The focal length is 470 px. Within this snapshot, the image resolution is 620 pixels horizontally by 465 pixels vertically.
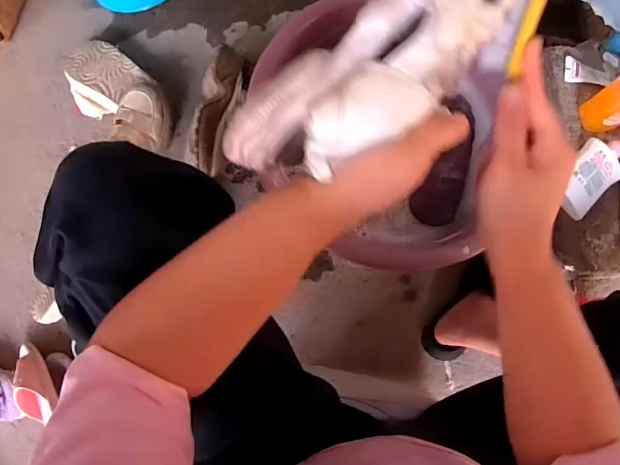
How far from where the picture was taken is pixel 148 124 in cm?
72.5

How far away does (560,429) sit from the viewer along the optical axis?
0.27 m

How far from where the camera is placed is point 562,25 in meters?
0.91

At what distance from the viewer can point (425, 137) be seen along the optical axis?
23.6 cm

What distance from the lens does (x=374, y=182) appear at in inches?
9.59

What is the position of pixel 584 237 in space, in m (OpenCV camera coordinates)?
(0.404, 0.020, 0.610)

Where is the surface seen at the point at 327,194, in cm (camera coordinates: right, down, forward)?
(0.9, -2.0, 24.8)

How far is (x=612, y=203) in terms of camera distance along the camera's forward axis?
2.036 ft

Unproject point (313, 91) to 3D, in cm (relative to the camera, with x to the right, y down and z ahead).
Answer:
(0.1, -7.4, 23.9)

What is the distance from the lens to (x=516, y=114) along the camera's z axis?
0.25 m

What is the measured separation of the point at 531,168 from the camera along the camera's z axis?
24.6cm

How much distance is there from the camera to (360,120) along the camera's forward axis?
0.23 meters
